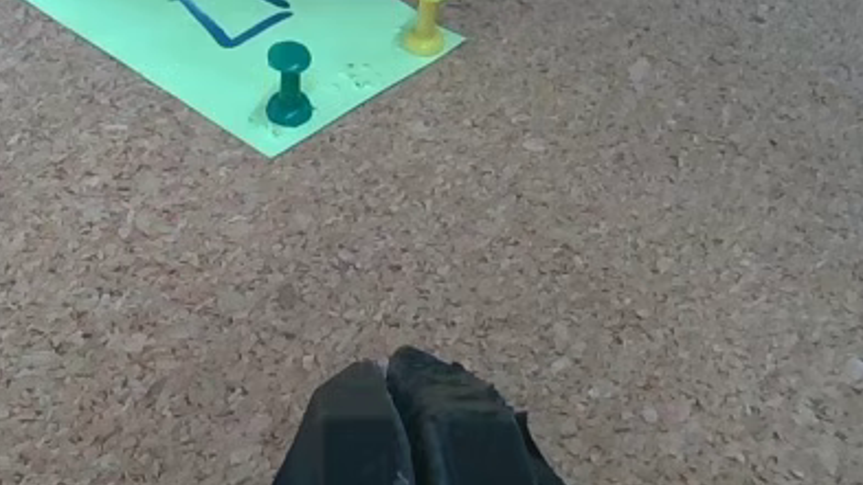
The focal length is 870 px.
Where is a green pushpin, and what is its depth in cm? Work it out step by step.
Position in the image: (288, 110)
Edge pixels: (289, 42), (289, 126)
Size in pixels = 126 - 42 = 84 px
True size ≈ 1.4 cm
Depth = focal length * true size / size in pixels = 870 * 1.4 / 84 = 14.5 cm
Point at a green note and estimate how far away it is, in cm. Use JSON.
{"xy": [196, 14], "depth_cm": 16.3}
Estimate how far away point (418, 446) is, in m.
0.08
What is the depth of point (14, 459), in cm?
10.1
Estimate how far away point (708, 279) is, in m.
0.12
